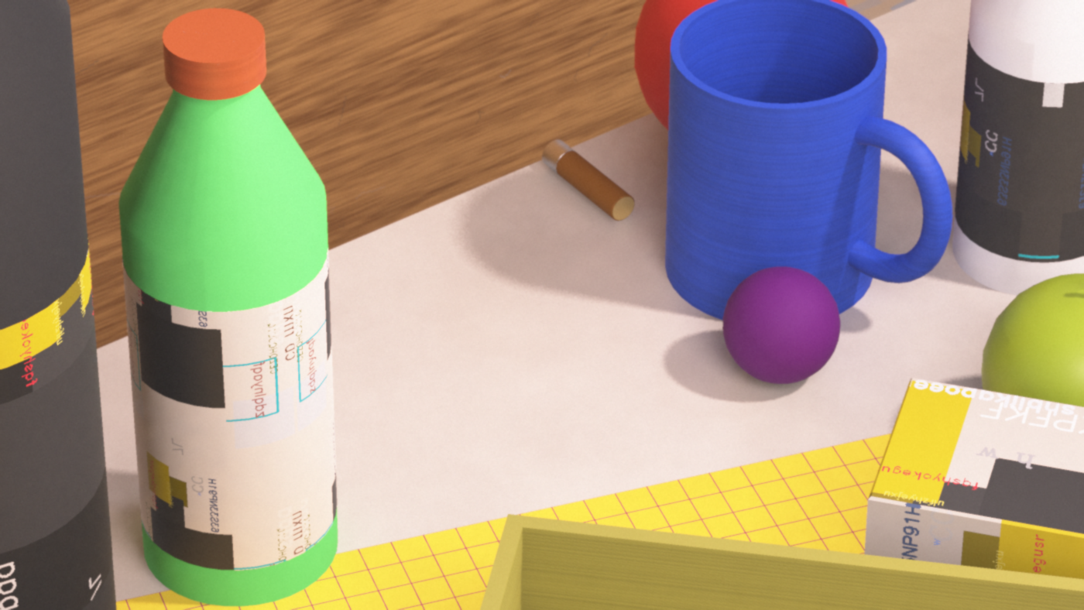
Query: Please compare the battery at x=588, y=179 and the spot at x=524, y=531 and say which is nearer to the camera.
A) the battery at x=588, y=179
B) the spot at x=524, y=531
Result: B) the spot at x=524, y=531
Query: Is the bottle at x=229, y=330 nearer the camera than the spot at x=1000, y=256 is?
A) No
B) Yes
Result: B) Yes
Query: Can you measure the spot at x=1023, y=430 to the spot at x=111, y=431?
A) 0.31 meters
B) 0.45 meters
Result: A) 0.31 meters
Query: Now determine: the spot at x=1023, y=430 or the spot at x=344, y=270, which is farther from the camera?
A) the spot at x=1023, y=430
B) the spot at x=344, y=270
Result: B) the spot at x=344, y=270
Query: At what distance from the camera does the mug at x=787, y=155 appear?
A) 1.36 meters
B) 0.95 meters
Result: A) 1.36 meters
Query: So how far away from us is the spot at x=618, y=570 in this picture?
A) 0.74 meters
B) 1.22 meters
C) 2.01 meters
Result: B) 1.22 meters
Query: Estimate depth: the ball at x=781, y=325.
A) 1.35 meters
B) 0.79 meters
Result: A) 1.35 meters
